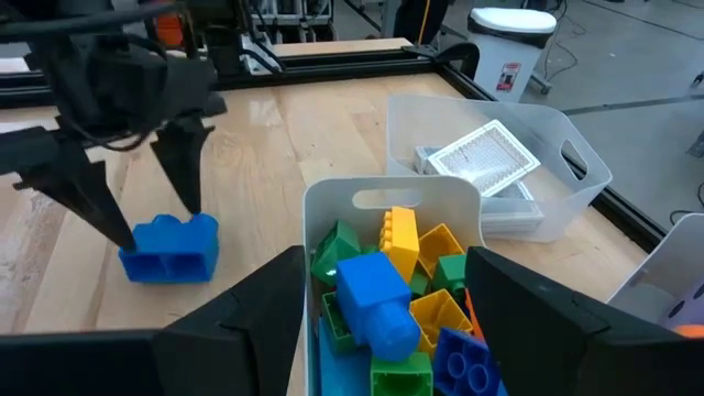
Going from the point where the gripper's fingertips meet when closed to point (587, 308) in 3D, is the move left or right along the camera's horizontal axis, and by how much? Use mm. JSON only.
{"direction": "right", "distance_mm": 33}

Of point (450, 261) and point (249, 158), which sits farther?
point (249, 158)

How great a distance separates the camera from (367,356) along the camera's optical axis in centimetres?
21.3

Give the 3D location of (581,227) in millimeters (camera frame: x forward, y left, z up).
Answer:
(367, -236, -28)

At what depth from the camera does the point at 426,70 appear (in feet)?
2.086

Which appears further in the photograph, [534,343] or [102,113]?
[102,113]

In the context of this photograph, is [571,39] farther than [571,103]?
Yes

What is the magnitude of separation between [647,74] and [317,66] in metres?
3.641

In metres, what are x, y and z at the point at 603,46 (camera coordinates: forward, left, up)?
(3.495, -2.464, 1.517)

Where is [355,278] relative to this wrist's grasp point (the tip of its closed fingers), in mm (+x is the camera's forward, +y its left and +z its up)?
(85, 10, -24)

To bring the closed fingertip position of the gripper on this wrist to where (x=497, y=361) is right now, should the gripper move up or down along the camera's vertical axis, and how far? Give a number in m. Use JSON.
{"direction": "down", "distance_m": 0.021}

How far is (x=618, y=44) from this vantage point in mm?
3541

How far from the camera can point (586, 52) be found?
131.67 inches

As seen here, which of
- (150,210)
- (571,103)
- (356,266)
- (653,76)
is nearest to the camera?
(356,266)

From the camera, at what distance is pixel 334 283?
0.231 m

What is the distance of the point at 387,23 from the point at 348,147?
2.225 m

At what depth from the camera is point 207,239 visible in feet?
0.926

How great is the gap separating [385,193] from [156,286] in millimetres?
200

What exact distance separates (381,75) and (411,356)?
524 mm

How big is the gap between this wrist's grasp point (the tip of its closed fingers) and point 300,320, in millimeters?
32

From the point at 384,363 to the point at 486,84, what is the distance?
211.3cm

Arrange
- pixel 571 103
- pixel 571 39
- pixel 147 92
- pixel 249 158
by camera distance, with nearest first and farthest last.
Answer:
pixel 147 92, pixel 249 158, pixel 571 103, pixel 571 39

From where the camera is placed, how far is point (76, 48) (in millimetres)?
218

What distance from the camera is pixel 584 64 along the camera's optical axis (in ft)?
10.196

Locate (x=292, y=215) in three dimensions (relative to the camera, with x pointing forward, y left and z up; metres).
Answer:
(0.356, 0.062, -0.015)

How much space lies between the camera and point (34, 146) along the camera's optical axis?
193mm
